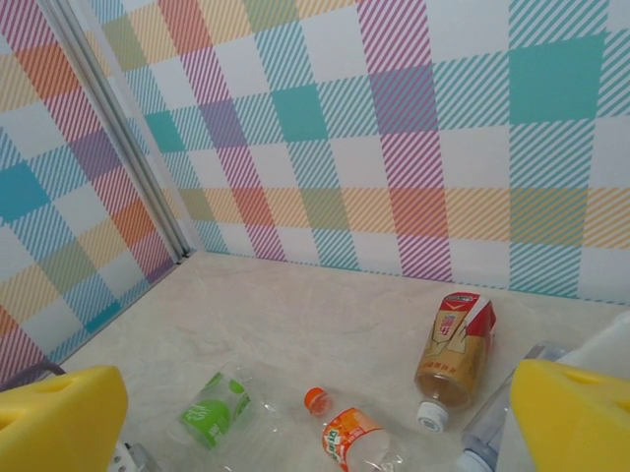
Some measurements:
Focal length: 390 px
With the camera looking straight north, which compass direction, west or east, leads from the tan-label bottle at x=451, y=364 toward the orange cap at x=313, y=393? Format: JSON Answer: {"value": "west"}
Would the tan-label bottle at x=451, y=364 survive a crop that discards the right half of the image? Format: JSON Answer: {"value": "no"}
